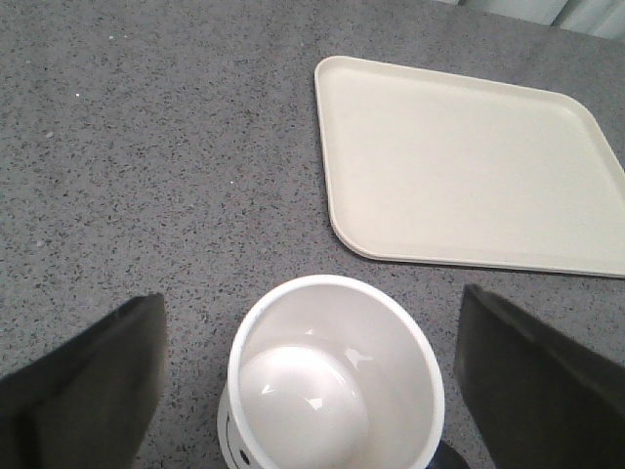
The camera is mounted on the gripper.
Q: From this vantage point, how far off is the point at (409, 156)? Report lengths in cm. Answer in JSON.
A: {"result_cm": 41.4}
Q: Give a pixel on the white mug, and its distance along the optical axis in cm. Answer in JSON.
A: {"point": [332, 377], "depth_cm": 28.6}
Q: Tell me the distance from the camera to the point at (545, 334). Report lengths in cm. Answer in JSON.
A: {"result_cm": 8.2}
